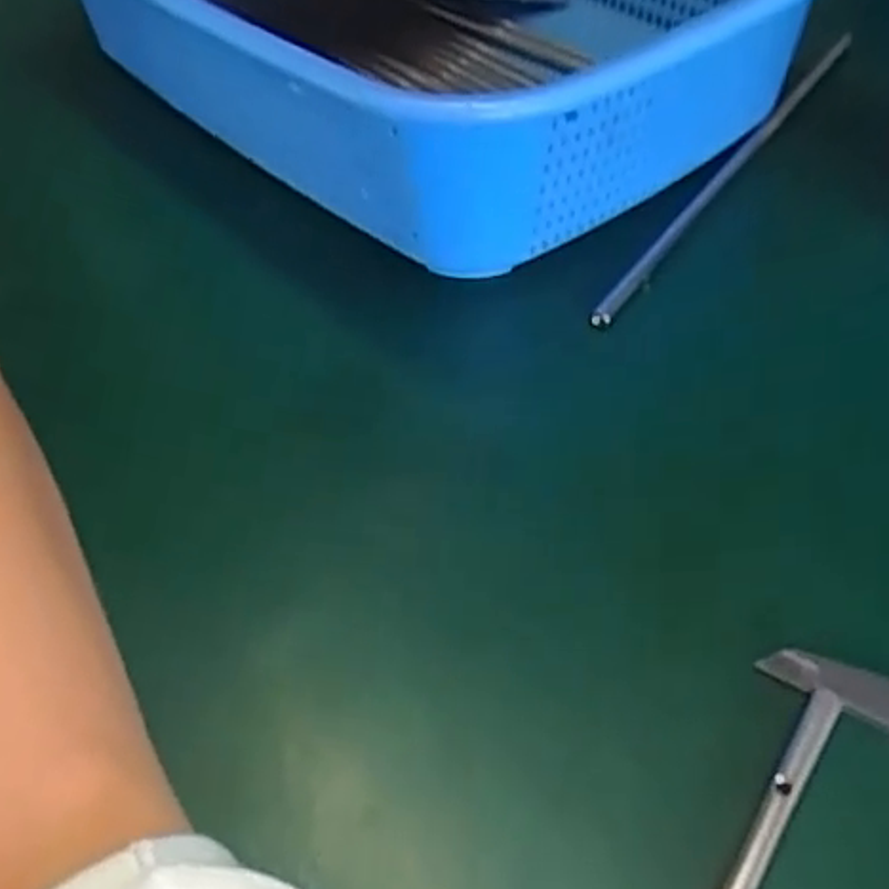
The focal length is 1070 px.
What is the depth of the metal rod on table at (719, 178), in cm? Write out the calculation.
Edges: (846, 34), (593, 328)
True size ≈ 13.3 cm
Size in pixels = √((846 − 593)² + (328 − 34)²) = 388 px
Distance = focal length × true size / size in pixels = 1070 × 13.3 / 388 = 36.7 cm
